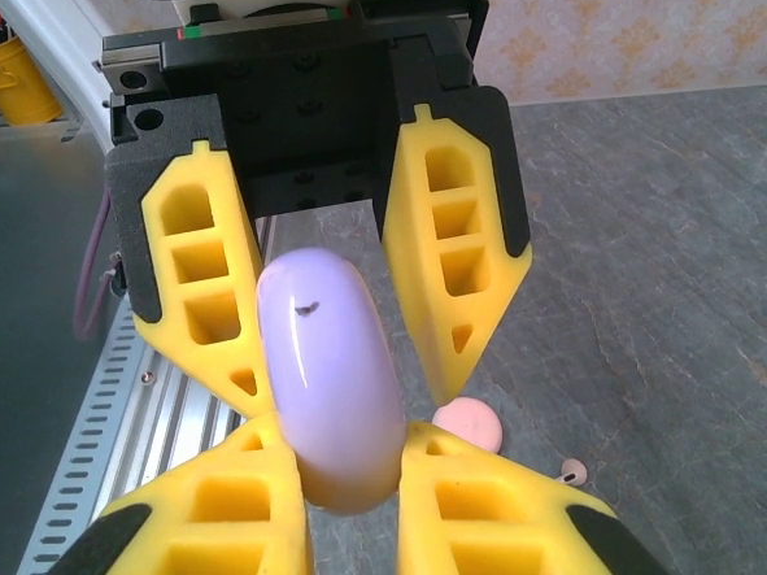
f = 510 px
Would telling the robot to swing its gripper rightward in the camera frame send it away from it or toward it, with respect to the pinkish bud? Return JSON. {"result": "toward it"}
If the gripper is at the image centre, which way, right or left, must it move in the image to reach the pinkish bud? Return JSON. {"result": "right"}
